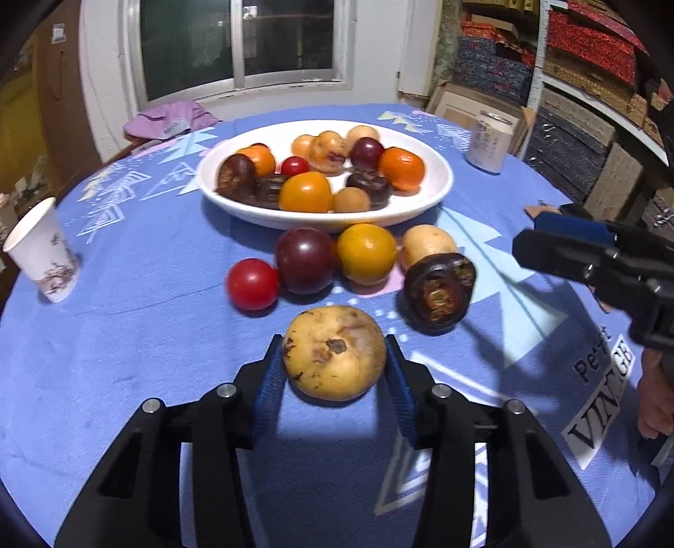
[request] Depth-wise, which is further back, the blotchy yellow fruit at (334, 352) or the dark brown fruit at (440, 292)?
[reply] dark brown fruit
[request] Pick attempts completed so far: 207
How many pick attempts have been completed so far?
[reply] So far, 207 pick attempts have been completed.
[request] Roughly how much farther back than the dark plum at (306, 259) is the spot at pixel (380, 180) (millimetres)?
[reply] 63
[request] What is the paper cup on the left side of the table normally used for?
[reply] It is normally used for holding a drink.
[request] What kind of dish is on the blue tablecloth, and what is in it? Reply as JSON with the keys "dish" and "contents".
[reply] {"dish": "white oval dish", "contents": "assorted round fruits"}
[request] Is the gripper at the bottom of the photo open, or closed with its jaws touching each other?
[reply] Open, around an object
[request] Next, the distance between the blue tablecloth at (127, 329) and the blotchy yellow fruit at (334, 352). I need it in millimetres.
[reply] 147
